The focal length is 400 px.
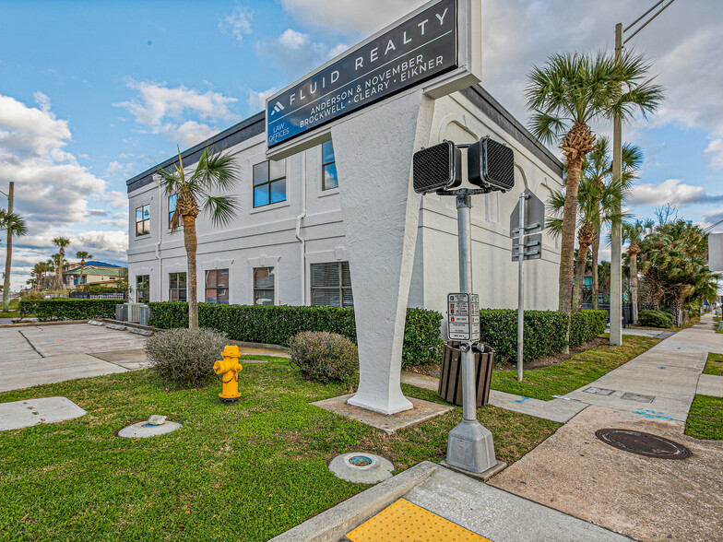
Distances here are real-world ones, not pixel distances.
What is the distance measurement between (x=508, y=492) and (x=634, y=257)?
30.9 m

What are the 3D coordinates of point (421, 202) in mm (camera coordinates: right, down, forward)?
(1483, -1686, 9675)

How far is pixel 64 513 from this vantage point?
2.70 metres

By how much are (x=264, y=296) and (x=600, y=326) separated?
13956 mm

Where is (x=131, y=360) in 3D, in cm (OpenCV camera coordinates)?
(-527, 206, 918)

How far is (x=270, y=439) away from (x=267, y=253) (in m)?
10.7

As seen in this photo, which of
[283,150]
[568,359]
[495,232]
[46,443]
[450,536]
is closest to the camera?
[450,536]

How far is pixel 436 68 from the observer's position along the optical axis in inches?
178

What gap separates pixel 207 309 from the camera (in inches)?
559

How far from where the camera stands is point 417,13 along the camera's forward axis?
4737 millimetres

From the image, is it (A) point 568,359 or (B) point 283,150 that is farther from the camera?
(A) point 568,359

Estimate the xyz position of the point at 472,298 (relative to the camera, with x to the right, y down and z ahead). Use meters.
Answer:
(1.05, 0.26, 3.71)

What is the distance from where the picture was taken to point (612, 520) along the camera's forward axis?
287 centimetres

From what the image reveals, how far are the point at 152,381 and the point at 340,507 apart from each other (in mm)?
5184

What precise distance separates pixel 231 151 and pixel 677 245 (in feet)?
109

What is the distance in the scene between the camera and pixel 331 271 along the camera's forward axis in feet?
40.5

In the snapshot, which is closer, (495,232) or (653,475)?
(653,475)

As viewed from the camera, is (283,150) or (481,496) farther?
(283,150)

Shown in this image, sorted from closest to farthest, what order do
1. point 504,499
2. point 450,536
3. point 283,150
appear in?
point 450,536 → point 504,499 → point 283,150

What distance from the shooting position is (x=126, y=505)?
282cm

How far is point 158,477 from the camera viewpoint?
3.24 meters

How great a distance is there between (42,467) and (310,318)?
7.30 m

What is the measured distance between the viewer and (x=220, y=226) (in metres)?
16.2
